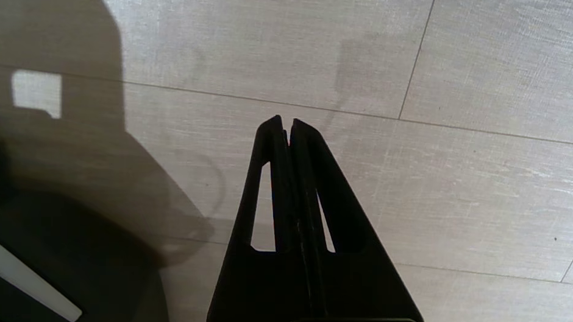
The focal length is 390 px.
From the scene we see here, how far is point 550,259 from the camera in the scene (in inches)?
21.53

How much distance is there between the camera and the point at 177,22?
39.2 cm

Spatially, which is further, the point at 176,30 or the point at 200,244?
the point at 200,244

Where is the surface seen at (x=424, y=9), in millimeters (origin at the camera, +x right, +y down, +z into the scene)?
(139, -154, 403)

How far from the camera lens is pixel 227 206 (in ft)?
1.597

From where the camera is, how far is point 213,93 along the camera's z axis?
42.6cm

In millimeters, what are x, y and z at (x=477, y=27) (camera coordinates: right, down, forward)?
(196, -139, 414)

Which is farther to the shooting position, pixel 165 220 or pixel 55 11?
pixel 165 220

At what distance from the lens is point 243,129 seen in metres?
0.446

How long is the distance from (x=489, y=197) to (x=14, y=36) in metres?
0.573

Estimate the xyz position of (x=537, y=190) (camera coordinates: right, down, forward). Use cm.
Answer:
(30.4, 3.6, 50.3)

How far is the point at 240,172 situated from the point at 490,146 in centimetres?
29.3

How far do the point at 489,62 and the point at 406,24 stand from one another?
0.335 feet

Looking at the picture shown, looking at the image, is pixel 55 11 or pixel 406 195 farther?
pixel 406 195

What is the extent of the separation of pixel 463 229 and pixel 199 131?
13.93 inches

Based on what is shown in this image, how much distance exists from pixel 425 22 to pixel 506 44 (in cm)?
9.1

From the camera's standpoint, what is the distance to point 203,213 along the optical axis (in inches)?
19.29

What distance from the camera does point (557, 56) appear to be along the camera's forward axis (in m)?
0.432

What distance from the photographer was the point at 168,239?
503 millimetres

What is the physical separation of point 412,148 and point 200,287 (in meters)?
0.332

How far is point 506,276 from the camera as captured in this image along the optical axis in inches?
21.87
